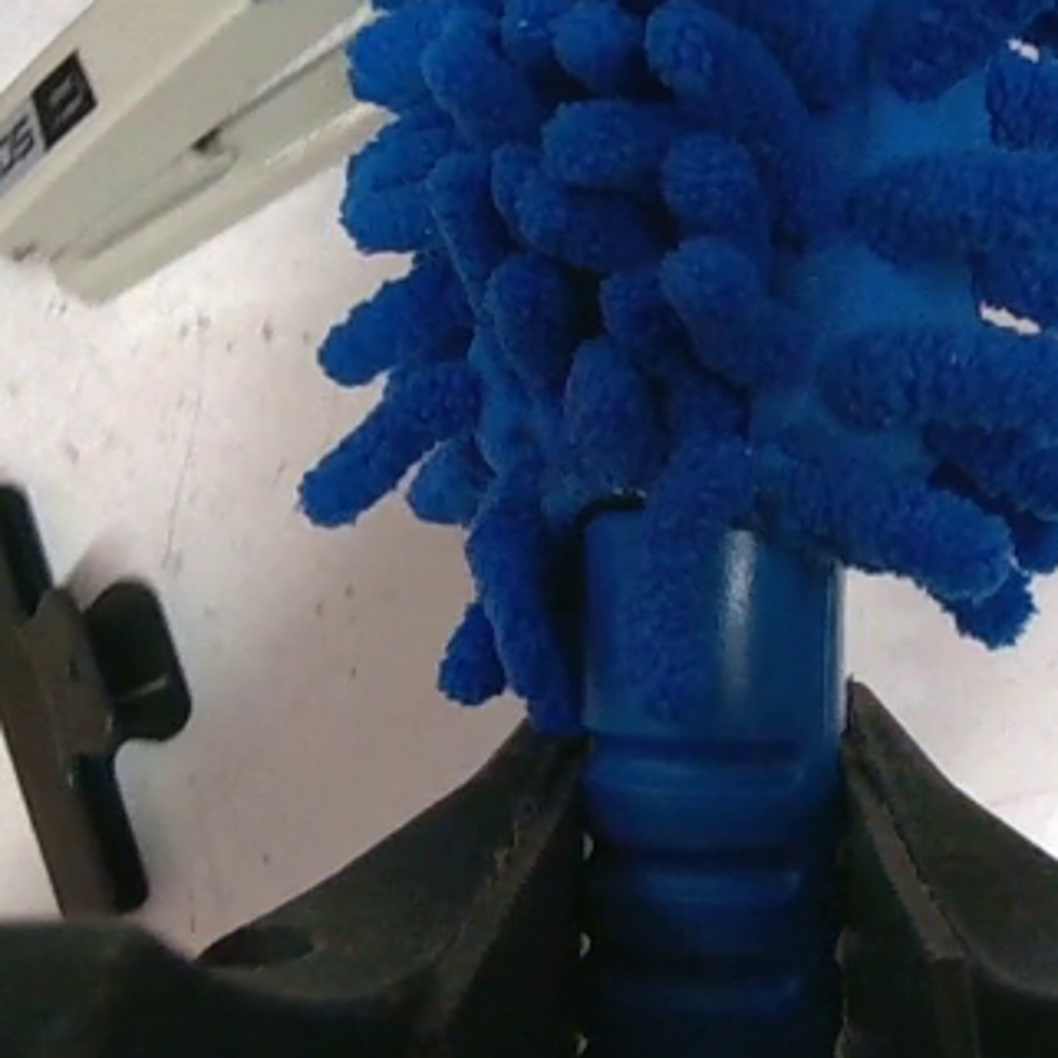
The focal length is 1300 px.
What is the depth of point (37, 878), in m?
0.284
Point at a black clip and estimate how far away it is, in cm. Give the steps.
Position in the image: (84, 683)
Opposite edges: (1, 716), (177, 660)
Span in pixels = √((177 − 1)² + (716 − 660)²) = 185 px
True span ≈ 4.1 cm
Distance = focal length × true span / span in pixels = 1300 × 4.1 / 185 = 28.8 cm
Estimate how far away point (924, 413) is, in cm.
10.1
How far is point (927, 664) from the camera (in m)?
0.248
